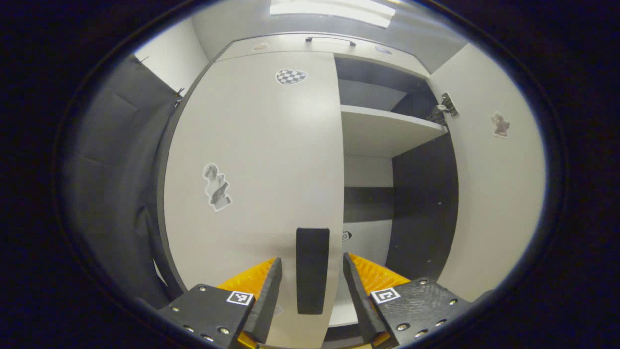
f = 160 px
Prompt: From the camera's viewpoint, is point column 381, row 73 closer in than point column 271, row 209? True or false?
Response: False.

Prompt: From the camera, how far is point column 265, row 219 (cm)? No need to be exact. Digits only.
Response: 18

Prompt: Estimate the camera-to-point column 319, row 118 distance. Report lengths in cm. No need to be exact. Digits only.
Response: 21

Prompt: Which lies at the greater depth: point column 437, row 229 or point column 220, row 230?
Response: point column 437, row 229

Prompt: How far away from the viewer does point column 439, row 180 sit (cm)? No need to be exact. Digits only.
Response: 27

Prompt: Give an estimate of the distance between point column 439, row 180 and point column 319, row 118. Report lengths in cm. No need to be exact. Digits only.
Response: 30

